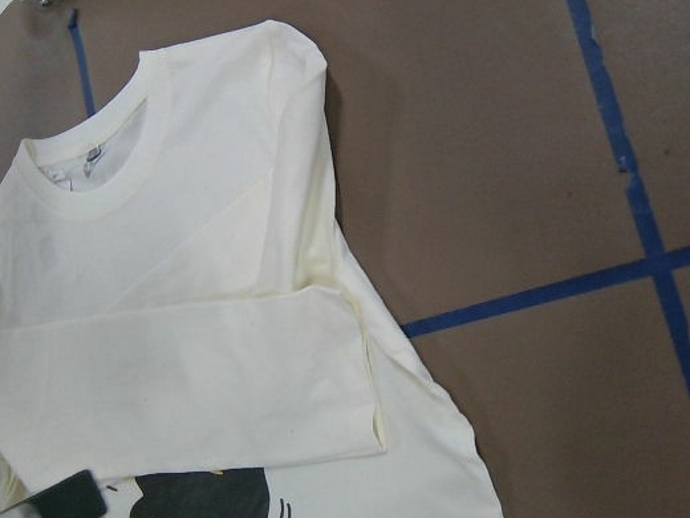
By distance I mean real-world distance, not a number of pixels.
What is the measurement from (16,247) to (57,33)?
0.203 metres

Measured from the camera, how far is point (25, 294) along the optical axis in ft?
1.934

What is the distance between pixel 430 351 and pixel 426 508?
99mm

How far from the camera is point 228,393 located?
1.516 feet

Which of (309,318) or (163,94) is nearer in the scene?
(309,318)

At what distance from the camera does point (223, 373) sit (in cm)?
46.6

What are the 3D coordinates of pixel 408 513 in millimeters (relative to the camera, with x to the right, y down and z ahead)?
(40, 163, 387)

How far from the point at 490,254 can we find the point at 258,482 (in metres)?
0.237

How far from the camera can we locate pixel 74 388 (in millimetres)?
549

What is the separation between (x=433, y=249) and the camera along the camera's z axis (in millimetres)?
389

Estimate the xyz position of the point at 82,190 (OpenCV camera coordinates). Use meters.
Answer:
(-0.232, -0.060, 0.558)

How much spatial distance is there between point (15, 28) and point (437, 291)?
0.503 m

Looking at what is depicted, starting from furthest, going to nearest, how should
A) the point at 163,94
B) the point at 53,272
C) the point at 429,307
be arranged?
1. the point at 53,272
2. the point at 163,94
3. the point at 429,307

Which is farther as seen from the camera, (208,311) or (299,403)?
(208,311)

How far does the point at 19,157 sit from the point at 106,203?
131mm

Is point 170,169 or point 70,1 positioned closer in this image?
point 170,169

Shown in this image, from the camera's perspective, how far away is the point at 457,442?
1.211 feet

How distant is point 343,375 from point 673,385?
0.201 meters

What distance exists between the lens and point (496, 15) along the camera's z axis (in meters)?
0.375

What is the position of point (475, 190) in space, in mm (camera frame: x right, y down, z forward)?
(81, -42, 377)

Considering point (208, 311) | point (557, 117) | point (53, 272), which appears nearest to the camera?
point (557, 117)

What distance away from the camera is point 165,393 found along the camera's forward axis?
495 mm

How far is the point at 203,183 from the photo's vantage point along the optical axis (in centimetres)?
48.8
